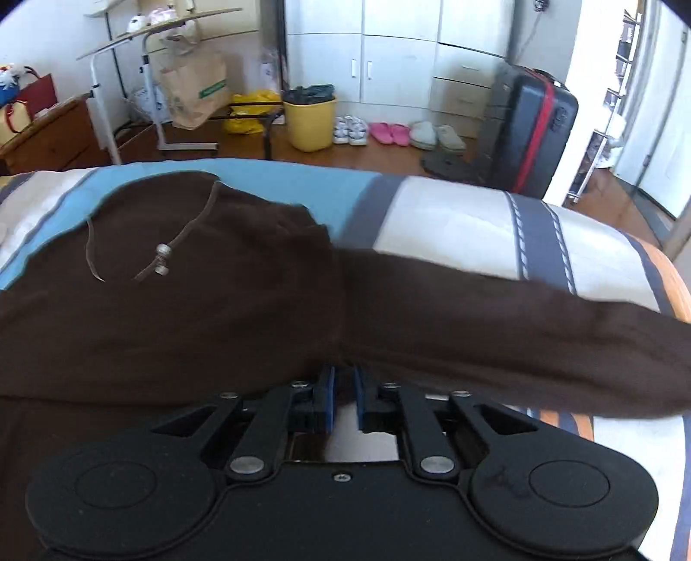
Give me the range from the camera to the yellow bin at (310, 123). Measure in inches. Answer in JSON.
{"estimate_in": 46.0}

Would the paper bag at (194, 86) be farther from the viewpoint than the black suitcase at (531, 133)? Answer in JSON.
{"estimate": true}

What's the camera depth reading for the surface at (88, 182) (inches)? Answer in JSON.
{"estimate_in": 15.4}

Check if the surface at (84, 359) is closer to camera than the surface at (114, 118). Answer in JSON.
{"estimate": true}

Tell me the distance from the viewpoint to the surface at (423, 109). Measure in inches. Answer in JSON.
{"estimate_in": 54.1}

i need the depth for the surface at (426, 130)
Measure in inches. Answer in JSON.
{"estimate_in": 52.2}

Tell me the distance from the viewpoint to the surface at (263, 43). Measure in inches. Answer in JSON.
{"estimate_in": 47.8}

